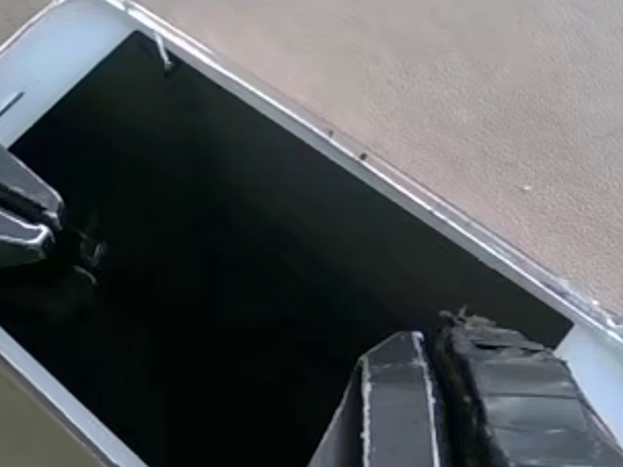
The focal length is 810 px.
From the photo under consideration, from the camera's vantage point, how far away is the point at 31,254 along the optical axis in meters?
0.109

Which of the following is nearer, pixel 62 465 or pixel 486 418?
pixel 486 418

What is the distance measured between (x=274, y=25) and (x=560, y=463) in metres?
0.088

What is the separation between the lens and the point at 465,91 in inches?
4.60

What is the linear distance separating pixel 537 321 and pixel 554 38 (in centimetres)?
4.2

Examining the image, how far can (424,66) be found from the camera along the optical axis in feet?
0.394

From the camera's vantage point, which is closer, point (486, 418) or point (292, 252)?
point (486, 418)

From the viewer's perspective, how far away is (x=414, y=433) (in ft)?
0.221

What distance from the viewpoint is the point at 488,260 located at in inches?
4.24

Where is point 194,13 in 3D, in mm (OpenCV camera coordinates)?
(-19, -35, 134)

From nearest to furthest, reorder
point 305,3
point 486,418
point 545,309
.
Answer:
point 486,418, point 545,309, point 305,3

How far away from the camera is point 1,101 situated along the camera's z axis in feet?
0.447

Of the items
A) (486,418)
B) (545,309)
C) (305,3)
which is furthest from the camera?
(305,3)

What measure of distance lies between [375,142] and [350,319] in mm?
27

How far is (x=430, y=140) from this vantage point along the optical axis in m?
0.115

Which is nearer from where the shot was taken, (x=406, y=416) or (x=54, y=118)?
(x=406, y=416)

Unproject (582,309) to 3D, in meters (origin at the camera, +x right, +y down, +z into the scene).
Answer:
(0.035, 0.010, 0.102)

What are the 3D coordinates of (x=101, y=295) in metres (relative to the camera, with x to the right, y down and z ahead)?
(-0.029, 0.009, 0.116)

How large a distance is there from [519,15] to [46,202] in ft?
0.235

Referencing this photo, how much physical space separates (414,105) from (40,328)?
62 millimetres

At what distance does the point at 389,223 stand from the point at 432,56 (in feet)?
0.087

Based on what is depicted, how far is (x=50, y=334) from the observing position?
11.5cm

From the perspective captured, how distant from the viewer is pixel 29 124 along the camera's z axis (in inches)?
5.24
